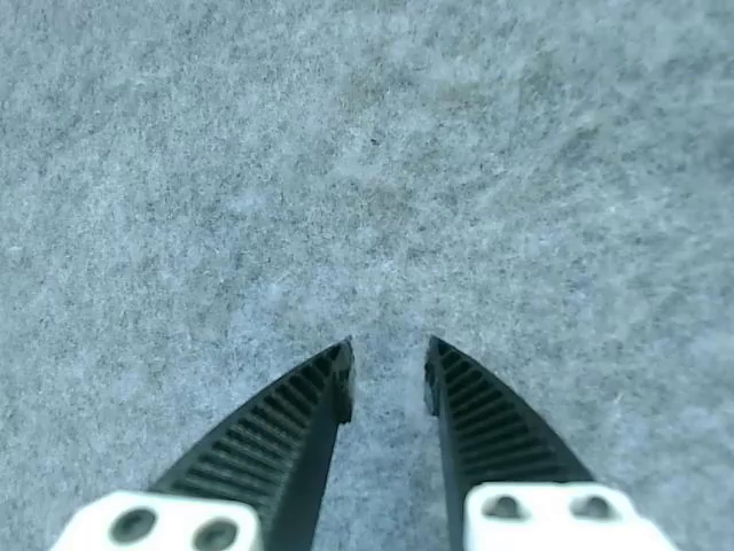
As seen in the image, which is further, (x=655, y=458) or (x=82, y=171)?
(x=82, y=171)

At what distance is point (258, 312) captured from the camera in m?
0.141

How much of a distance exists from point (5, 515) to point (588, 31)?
0.780 feet

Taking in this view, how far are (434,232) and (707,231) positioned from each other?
0.180 ft

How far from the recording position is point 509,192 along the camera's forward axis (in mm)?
116

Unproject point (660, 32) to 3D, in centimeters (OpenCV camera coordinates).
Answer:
(5.9, -4.8, 10.4)

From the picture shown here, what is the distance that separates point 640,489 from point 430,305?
0.058 m

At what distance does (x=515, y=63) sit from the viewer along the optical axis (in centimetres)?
11.4

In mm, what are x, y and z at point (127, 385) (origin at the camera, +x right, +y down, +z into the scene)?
(-73, 34, 160)

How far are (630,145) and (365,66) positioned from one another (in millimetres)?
63

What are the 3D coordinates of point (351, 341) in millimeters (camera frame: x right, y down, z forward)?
(-4, 17, 131)

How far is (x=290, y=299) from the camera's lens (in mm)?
137

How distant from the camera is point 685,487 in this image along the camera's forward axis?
0.106 meters

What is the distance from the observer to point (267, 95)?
0.449 feet

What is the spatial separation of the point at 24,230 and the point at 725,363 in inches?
7.92

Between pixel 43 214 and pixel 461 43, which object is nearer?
pixel 461 43

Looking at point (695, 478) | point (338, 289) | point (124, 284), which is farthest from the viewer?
point (124, 284)

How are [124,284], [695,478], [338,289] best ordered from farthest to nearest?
[124,284] → [338,289] → [695,478]

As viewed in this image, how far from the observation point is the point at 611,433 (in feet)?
0.362

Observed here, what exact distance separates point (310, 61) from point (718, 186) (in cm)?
9.6

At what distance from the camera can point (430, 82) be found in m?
0.121

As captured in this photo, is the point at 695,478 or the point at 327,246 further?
the point at 327,246

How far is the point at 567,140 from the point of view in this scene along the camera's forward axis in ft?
0.363
